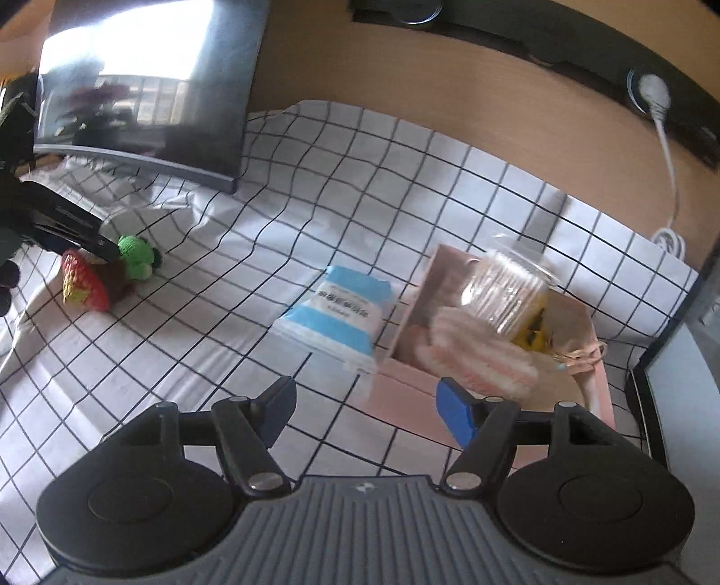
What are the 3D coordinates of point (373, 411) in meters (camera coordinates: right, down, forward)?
(0.010, 0.084, 0.254)

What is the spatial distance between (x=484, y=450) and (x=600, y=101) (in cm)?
39.7

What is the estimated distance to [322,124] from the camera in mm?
405

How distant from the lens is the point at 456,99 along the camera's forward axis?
1.095 ft

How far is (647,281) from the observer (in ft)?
0.935

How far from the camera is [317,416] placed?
0.795 ft

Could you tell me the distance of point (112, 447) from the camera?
5.7 centimetres

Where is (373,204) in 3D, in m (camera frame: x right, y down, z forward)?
(0.017, -0.117, 0.400)

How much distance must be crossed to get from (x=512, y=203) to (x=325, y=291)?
0.764ft

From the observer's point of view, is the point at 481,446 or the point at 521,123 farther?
the point at 521,123

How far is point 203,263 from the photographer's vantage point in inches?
14.18

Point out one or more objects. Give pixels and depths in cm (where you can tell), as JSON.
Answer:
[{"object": "checked cloth", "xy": [225, 324], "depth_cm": 29.6}, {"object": "white cable", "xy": [666, 148]}, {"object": "pink box", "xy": [405, 387], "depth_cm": 23.5}, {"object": "dark monitor", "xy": [149, 90], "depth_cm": 32.2}]

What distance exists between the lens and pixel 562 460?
5.8cm

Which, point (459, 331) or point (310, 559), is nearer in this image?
point (310, 559)

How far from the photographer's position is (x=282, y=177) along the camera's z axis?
41.4cm

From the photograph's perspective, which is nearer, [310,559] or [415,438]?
[310,559]

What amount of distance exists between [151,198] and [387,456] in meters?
0.428

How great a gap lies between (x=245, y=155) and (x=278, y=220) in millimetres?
129
